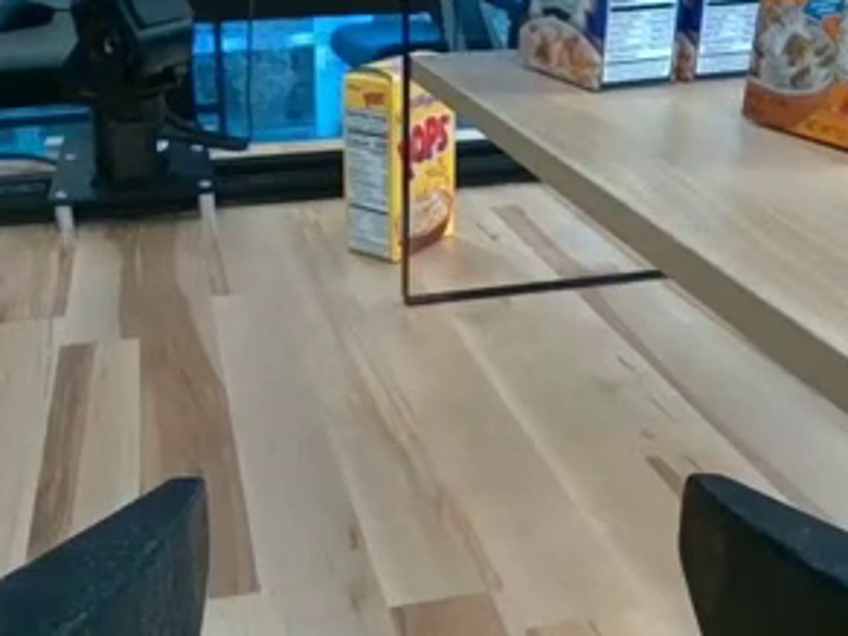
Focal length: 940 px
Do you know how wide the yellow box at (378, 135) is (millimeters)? 76 mm.
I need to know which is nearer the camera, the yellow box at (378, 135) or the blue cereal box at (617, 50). The blue cereal box.
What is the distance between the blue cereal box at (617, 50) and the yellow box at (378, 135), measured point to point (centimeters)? 21.5 cm.
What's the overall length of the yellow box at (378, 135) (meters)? 0.127 m.
